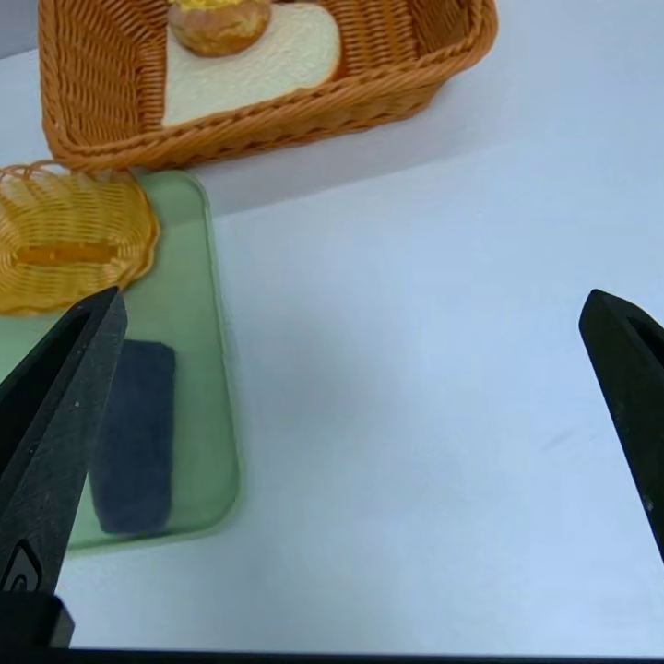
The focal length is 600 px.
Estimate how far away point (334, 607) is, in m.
0.365
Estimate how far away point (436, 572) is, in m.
0.358
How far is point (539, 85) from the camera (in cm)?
42.9
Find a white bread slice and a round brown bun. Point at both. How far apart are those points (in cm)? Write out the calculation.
White bread slice: pixel (288, 63), depth ~ 42.1 cm
Round brown bun: pixel (214, 38), depth ~ 41.8 cm
Difference across the image ~ 5.4 cm
Depth difference = 42.1 - 41.8 = 0.3 cm
Straight-line distance = sqrt(difference across the image**2 + depth difference**2) = sqrt(5.4**2 + 0.3**2) = 5.4 cm
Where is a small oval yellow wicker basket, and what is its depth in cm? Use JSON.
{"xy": [46, 238], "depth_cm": 45.8}
